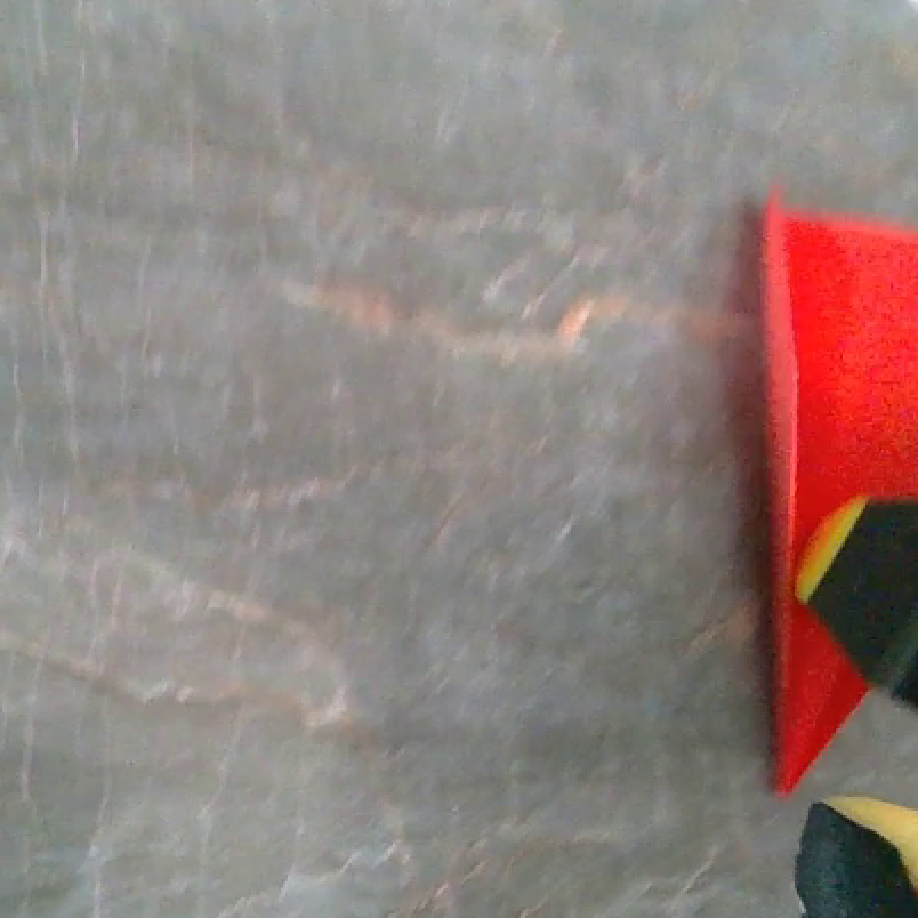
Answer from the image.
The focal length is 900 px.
Operator: What lateral correction lines the TCP up with the paper plane at pixel (868, 400), in inches? A rough figure will do.
Robot: Right by 7 in
Operator: How far is the paper plane at pixel (868, 400) in front of your fingers, counting only the direction they point, in inches? A rough figure will do.
Robot: 9 in
